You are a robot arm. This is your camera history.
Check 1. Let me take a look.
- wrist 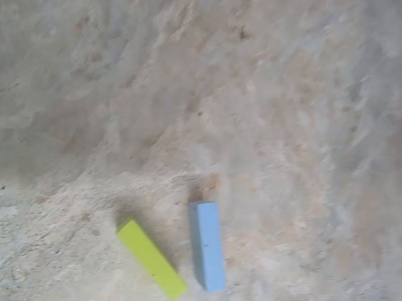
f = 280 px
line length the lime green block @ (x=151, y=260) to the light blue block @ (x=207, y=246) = 0.041 metres.
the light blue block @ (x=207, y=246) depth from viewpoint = 0.197 metres.
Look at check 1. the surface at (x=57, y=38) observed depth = 0.213 metres.
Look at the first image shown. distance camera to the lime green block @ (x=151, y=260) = 0.185 metres.
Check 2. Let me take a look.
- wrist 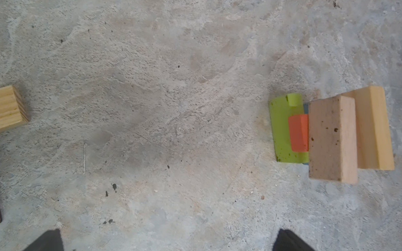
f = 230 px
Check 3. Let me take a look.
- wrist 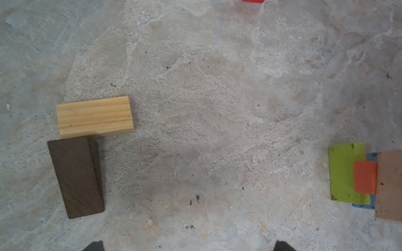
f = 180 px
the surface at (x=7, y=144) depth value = 0.143 metres.
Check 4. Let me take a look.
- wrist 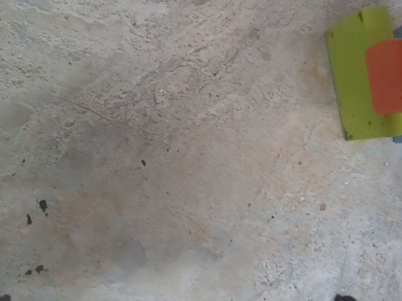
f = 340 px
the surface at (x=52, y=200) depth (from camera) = 0.155 metres.
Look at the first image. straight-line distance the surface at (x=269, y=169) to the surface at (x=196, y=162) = 0.065 metres.
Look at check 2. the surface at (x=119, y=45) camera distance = 0.205 metres.
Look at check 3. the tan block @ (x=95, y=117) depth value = 0.154 metres.
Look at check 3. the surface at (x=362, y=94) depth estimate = 0.267 metres.
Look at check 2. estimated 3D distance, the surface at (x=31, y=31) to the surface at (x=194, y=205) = 0.208 metres.
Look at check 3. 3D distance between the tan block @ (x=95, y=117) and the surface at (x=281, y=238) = 0.217 metres.
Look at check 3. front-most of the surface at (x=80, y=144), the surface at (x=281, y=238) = The surface at (x=80, y=144).
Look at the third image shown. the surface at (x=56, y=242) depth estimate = 0.134 metres.
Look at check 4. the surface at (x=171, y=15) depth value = 0.173 metres.
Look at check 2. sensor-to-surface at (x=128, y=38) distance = 0.208 metres.
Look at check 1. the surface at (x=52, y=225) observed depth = 0.194 metres.
